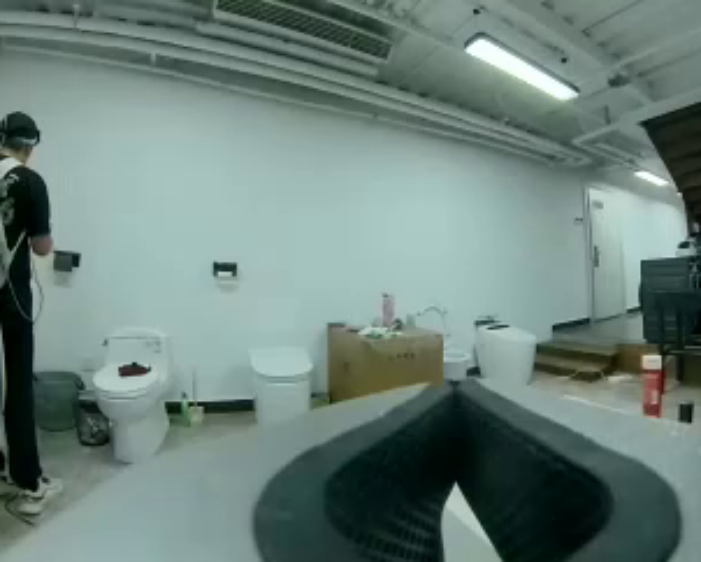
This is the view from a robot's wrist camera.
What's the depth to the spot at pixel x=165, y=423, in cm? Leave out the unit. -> 222.8
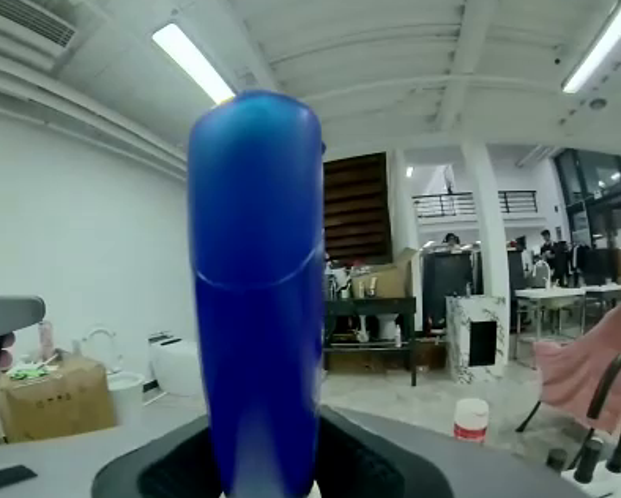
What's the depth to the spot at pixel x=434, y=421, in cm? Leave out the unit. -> 138.4
